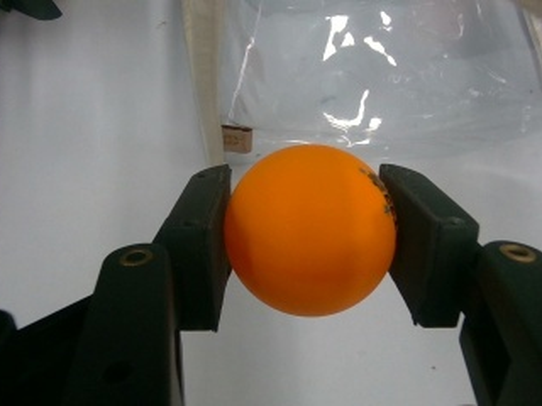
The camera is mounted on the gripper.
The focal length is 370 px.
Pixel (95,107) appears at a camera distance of 0.277 metres.
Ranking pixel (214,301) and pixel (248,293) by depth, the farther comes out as pixel (248,293).
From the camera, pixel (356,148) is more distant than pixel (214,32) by 0.124 metres.
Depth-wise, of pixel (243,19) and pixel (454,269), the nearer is pixel (454,269).
